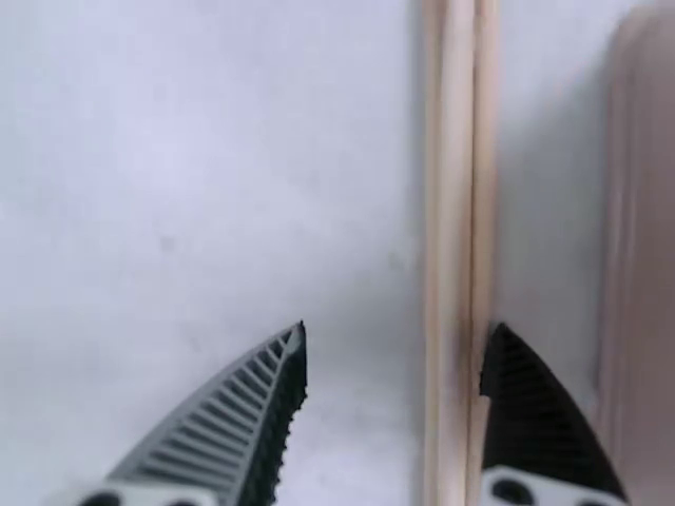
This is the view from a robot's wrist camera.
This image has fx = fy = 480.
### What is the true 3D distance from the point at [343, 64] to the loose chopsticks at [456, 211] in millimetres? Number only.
47

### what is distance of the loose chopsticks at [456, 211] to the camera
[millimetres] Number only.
124

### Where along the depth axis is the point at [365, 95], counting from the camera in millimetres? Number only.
122

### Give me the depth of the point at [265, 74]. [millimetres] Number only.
122

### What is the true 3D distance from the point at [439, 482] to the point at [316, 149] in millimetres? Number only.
97

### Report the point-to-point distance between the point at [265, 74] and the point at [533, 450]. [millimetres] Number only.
104

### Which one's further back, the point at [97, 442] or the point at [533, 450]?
point at [97, 442]

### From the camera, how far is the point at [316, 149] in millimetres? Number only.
125

